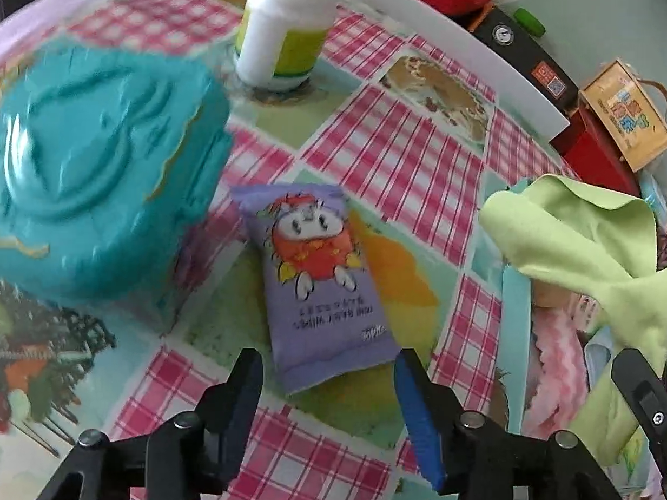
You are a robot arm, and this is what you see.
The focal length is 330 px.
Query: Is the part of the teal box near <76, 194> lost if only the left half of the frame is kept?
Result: no
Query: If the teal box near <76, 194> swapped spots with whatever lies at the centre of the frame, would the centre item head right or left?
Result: left
